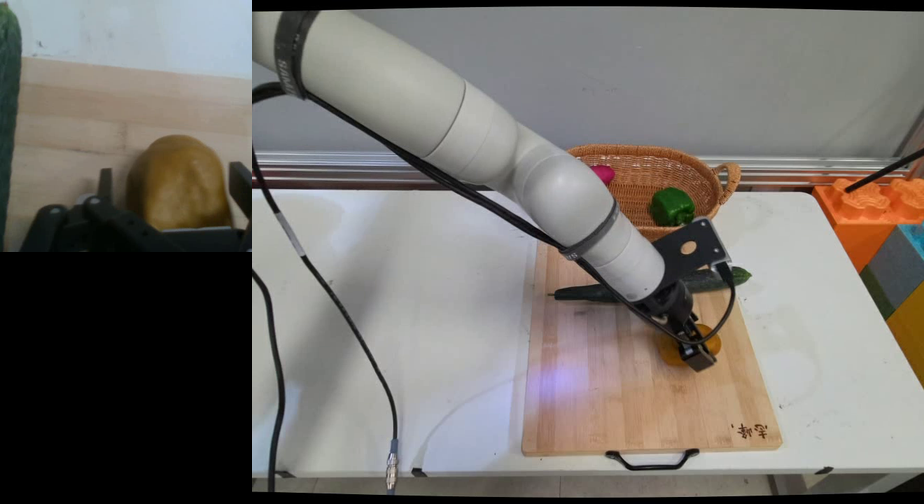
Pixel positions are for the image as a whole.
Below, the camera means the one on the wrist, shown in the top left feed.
- I want the depth gap: how far behind the point at (65, 166) is the point at (68, 48), in cm?
- approximately 3.7 cm
- I want the depth gap: how far behind the point at (147, 135) is the point at (195, 26), in cm?
- approximately 3.9 cm
- Depth of the board @ (102, 115) from the viewer, in cm?
- approximately 24.5 cm
- Tell me the distance between the camera and the point at (142, 127). Answer in cm.
- approximately 24.4 cm
- At what distance from the camera does the point at (71, 186) appear, in cm?
- approximately 22.6 cm
- I want to know how far the point at (163, 80) is from the camera. Answer in cm.
- approximately 25.9 cm
